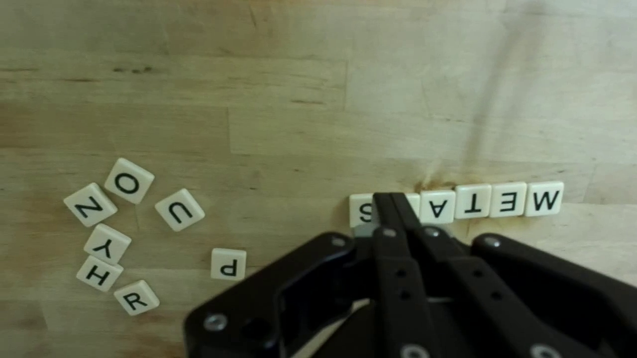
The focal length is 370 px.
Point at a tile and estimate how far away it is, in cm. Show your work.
Pixel: (91, 207)
Edge pixels: (78, 190), (102, 220)
Size in pixels = sqrt((102 - 78)^2 + (220 - 190)^2) = 38 px
Actual size: about 1.9 cm
Distance = focal length * actual size / size in pixels = 370 * 1.9 / 38 = 18.5 cm
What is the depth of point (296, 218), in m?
0.198
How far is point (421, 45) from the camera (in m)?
0.166
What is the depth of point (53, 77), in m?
0.166
